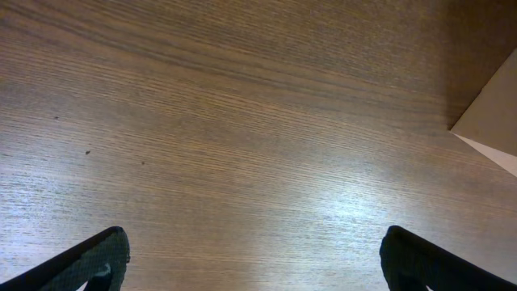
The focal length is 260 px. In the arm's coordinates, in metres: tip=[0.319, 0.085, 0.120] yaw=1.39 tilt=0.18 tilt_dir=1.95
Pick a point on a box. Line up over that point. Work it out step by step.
Box: at (485, 128)
Going straight down, the gripper lands at: (234, 131)
Offset right in the image ≈ 0.220 m
Offset up in the image ≈ 0.001 m
Image right, in the arm's axes = (cos(yaw), sin(yaw)) = (cos(1.39), sin(1.39)) = (0.180, 0.984)
Image up, in the arm's axes = (-sin(yaw), cos(yaw)) = (-0.984, 0.180)
Move = offset right * image right + offset up * image up = 0.220 * (0.180, 0.984) + 0.001 * (-0.984, 0.180) = (0.039, 0.217) m
Target = tip + move = (0.319, 0.085) + (0.039, 0.217) = (0.358, 0.302) m
Distance to move = sqrt(0.039^2 + 0.217^2) = 0.220 m
Lined up before moving (within 0.02 m)? 0.220 >= 0.02, so no
